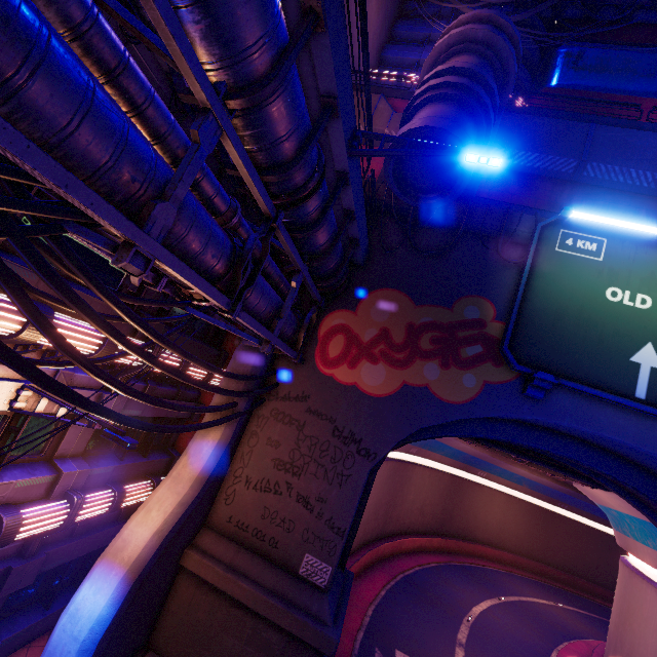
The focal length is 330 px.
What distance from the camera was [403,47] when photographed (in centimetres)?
2850

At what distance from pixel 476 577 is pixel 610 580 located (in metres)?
25.4

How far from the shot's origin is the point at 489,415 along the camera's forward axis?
419 inches

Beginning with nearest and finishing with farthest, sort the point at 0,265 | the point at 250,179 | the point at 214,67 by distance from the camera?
the point at 0,265 → the point at 214,67 → the point at 250,179

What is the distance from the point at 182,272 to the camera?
4.96m

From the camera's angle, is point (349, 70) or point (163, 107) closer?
point (163, 107)

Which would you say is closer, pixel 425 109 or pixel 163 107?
pixel 163 107

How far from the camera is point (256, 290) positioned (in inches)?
305

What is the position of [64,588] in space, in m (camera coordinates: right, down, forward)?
(-8.95, 8.81, 11.12)

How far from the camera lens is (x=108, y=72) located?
4160 mm

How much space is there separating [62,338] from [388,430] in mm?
9228

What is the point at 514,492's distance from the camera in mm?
41531

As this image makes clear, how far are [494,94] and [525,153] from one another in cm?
576

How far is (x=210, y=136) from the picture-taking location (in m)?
4.68

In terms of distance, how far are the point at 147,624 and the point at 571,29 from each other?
4563 cm

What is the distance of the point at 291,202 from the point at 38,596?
46.8 feet

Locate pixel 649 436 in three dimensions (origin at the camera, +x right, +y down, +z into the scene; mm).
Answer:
(9521, 3214, 9750)

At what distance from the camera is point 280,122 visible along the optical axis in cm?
547

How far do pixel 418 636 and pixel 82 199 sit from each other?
24.9 metres

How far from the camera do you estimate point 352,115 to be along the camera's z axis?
7.09 metres

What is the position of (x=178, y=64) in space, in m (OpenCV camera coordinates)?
(-1.84, -3.23, 4.02)

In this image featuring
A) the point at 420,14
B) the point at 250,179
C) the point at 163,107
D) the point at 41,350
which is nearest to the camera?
the point at 163,107

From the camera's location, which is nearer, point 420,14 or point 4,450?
point 4,450
